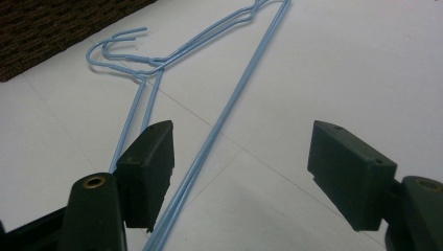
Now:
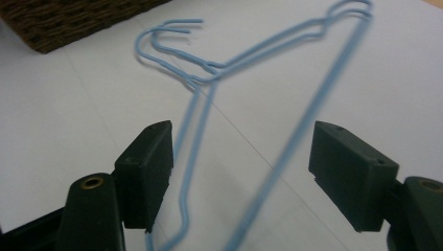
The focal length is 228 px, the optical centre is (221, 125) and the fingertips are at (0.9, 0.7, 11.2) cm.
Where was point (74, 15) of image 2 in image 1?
[28, 42]
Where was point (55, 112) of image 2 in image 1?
[16, 125]
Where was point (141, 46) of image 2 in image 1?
[93, 57]
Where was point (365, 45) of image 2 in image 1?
[288, 20]
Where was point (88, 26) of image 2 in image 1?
[43, 51]
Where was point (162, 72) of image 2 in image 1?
[113, 74]
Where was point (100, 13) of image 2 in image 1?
[53, 37]
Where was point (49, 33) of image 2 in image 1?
[6, 62]
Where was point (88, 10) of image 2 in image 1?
[41, 37]
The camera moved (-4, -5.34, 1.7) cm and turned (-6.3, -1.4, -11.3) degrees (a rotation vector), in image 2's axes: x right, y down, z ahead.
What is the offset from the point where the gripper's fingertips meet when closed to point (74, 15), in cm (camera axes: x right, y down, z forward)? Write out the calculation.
In image 1: (28, 42)
Lens distortion: small
Without the rotation = (28, 42) rotated by (6.3, 1.4, 11.3) degrees = (50, -23)
Parallax in y = -23 - 15 = -38 px
Pixels from centre = -23 - 125 = -148 px
Depth = (focal length · move down - pixels from centre · move ahead) / parallax = (228 · (-5.34) - (-148) · 1.7) / (-38) = (-1217.52 - (-251.6)) / (-38) = -965.92 / (-38) = 25.4 cm
Right of the camera ≈ -16.5 cm
Down from the camera ≈ -12.4 cm
Offset = (right, down, depth) - fingertips = (-16.5, -12.4, 25.4) - (0.9, 0.7, 11.2) = (-17.4, -13.1, 14.2) cm
Between the fingers? no
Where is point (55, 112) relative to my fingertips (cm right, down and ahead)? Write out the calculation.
In image 1: (16, 125)
Lens distortion: small
Without the rotation = (16, 125) rotated by (6.3, 1.4, 11.3) degrees = (29, 61)
Parallax in y = 61 - 112 = -51 px
Pixels from centre = 61 - 125 = -64 px
Depth = (focal length · move down - pixels from centre · move ahead) / parallax = (228 · (-5.34) - (-64) · 1.7) / (-51) = (-1217.52 - (-108.8)) / (-51) = -1108.72 / (-51) = 21.7 cm
Right of the camera = (x - centre x) · depth / focal length = (55 - 221) · 21.7 / 228 = -15.8 cm
Down from the camera = (y - centre y) · depth / focal length = (112 - 125) · 21.7 / 228 = -1.2 cm
Offset = (right, down, depth) - fingertips = (-15.8, -1.2, 21.7) - (0.9, 0.7, 11.2) = (-16.7, -1.9, 10.5) cm
Between the fingers? no
